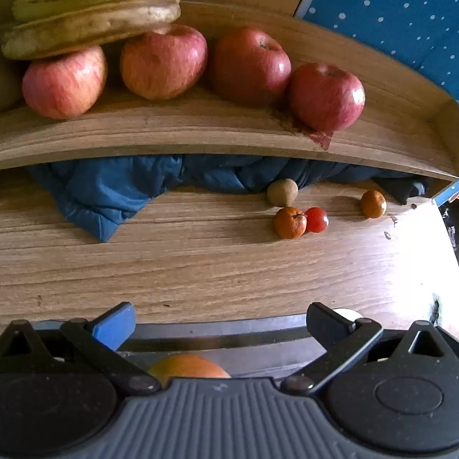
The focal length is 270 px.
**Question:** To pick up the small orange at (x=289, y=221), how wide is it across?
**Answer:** 3.0 centimeters

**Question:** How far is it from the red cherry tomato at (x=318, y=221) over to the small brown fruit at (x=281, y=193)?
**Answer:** 4.4 centimeters

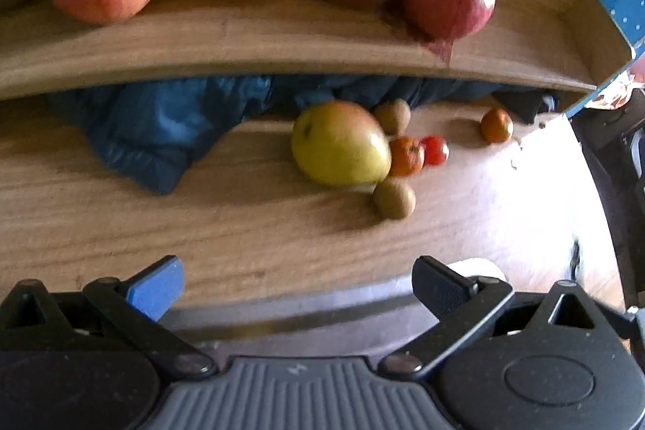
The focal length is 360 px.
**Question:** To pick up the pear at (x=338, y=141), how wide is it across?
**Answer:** 5.8 centimeters

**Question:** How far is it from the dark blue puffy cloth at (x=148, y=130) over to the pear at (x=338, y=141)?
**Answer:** 10.7 centimeters

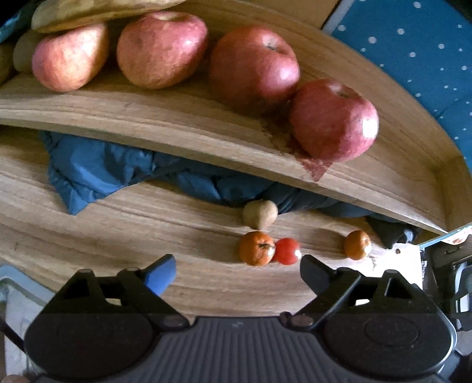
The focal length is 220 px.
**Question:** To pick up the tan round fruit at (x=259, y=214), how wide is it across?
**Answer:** 3.0 centimeters

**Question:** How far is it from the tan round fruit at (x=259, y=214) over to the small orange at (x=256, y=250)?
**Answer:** 3.1 centimeters

